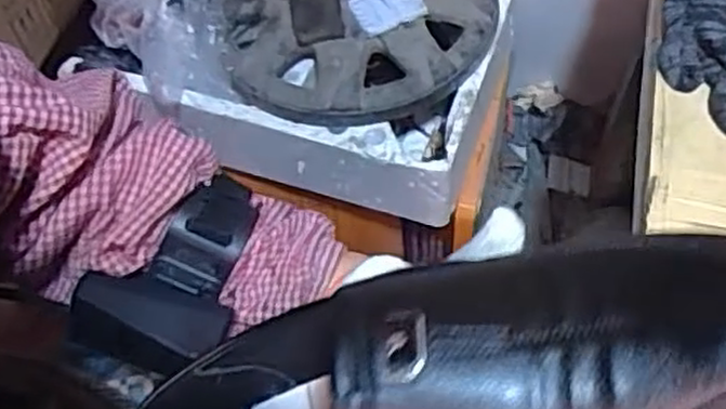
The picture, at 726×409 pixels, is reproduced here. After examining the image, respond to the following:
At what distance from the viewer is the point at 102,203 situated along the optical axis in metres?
0.370

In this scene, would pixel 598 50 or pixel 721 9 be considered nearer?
pixel 721 9

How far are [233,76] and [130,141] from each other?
1.333ft

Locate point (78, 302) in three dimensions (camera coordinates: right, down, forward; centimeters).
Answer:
(-12.2, 4.2, 36.4)

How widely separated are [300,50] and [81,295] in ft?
1.475

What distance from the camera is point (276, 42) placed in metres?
0.779

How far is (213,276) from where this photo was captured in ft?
1.277

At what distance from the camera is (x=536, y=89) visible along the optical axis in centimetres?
109.3

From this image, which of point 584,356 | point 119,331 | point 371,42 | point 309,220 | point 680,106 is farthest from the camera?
point 371,42

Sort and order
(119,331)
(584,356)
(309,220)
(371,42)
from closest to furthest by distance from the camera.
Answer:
(584,356), (119,331), (309,220), (371,42)

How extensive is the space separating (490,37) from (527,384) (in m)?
0.553

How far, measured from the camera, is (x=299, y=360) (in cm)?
35.4

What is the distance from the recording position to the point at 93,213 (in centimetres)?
37.0

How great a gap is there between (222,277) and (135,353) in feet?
0.169

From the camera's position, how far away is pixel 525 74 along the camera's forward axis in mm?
1075

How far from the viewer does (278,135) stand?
2.510 feet

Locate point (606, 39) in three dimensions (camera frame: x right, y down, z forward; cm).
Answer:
(31.2, -21.1, 97.3)

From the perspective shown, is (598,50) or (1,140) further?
(598,50)

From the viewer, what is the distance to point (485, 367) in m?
0.260

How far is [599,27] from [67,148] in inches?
30.47

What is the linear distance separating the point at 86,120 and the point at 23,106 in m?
0.025

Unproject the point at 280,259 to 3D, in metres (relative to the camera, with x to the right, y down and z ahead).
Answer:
(-0.039, 0.026, 0.394)
